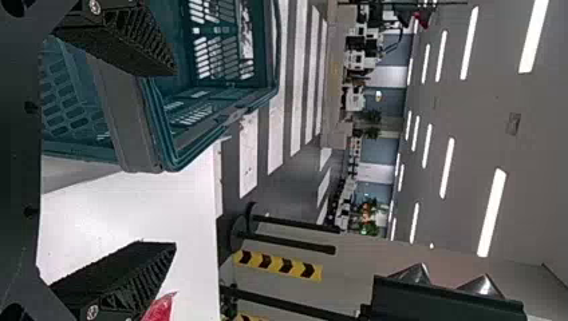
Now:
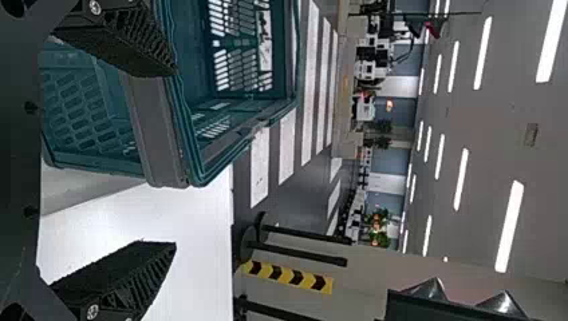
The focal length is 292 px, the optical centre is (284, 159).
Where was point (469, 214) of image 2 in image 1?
[454, 202]
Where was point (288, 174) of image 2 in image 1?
[277, 164]
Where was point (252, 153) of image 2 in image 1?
[240, 142]
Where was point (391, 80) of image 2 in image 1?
[381, 70]
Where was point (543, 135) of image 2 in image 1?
[525, 125]
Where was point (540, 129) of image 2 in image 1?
[522, 118]
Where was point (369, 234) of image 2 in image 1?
[358, 223]
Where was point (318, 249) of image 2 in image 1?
[307, 238]
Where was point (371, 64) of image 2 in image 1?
[361, 54]
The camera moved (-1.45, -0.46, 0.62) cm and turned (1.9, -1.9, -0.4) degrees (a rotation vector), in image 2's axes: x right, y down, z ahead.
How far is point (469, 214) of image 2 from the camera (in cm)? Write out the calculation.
In image 1: (454, 202)
Lens distortion: small
With the camera's turn undone = (454, 202) rotated by (-1.9, 1.9, 0.4) degrees = (468, 214)
Parallax in x = 468 − 469 = -1 px, too small to triangulate
Depth ≈ 505.8 cm
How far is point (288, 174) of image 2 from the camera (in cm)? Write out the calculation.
In image 1: (277, 164)
Lens distortion: small
With the camera's turn undone = (277, 164) rotated by (-1.9, 1.9, 0.4) degrees = (287, 174)
Parallax in x = 287 − 288 = -1 px, too small to triangulate
Depth ≈ 364.1 cm
